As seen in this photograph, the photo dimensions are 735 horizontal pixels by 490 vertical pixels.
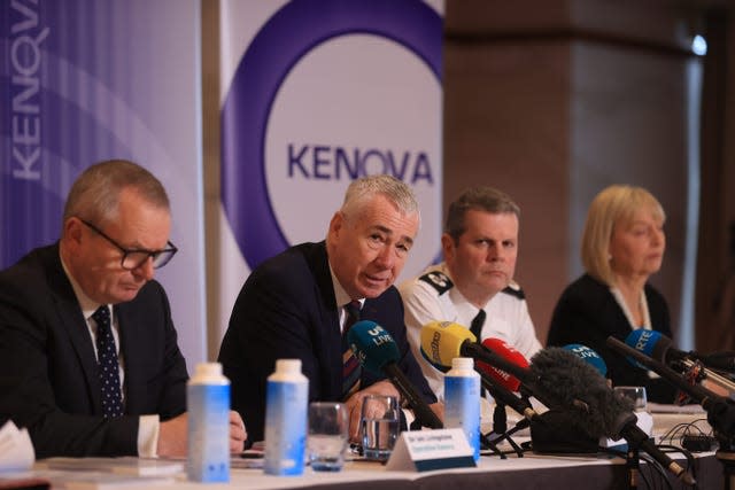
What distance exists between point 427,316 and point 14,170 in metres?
1.67

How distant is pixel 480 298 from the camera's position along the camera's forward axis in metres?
8.52

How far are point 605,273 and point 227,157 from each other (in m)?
1.68

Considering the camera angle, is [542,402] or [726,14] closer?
[542,402]

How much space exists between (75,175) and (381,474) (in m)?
4.40

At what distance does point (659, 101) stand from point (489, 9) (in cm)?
164

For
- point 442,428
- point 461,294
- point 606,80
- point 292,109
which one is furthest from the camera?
point 606,80

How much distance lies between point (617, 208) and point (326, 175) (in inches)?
50.0

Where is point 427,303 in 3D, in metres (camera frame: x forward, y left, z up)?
(8.25, -0.21, -0.21)

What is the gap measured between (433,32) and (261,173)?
1.59m

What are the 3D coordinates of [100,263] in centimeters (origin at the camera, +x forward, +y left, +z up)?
(536, 61, -4)

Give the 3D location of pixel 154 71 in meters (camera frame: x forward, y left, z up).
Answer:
(9.41, 0.85, 0.69)

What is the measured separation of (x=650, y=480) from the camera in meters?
5.75

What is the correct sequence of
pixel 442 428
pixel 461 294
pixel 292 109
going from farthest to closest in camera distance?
1. pixel 292 109
2. pixel 461 294
3. pixel 442 428

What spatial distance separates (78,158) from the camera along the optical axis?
9.02 meters

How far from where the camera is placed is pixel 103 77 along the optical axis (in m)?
9.19

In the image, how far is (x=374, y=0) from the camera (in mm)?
10710

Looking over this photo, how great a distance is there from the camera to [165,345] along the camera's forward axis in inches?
243

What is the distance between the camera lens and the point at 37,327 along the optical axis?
212 inches

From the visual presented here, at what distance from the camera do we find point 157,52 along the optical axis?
9.43 meters

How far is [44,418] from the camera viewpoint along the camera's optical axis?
5.12 meters

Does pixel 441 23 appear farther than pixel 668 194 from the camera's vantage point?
No

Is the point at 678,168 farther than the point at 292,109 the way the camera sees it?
Yes
